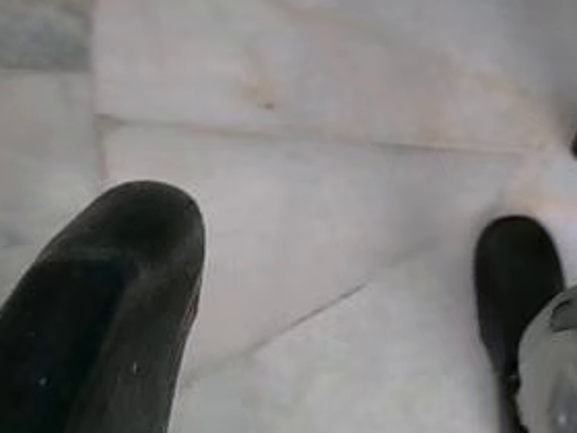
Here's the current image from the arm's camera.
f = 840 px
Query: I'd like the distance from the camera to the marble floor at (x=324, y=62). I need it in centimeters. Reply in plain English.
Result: Relative to the camera, the marble floor at (x=324, y=62) sits at a depth of 67.3 centimeters.
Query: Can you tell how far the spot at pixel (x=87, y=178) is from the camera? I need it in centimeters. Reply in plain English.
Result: The spot at pixel (x=87, y=178) has a depth from the camera of 70.9 centimeters.
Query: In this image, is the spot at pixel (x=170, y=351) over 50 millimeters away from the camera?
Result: Yes.
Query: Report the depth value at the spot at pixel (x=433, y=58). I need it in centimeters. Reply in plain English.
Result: The spot at pixel (x=433, y=58) sits 65.8 centimeters from the camera.
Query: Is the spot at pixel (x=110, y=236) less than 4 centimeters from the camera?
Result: No.
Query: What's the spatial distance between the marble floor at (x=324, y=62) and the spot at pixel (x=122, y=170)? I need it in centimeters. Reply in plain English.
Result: Straight-line distance, the marble floor at (x=324, y=62) to the spot at pixel (x=122, y=170): 18.7 centimeters.
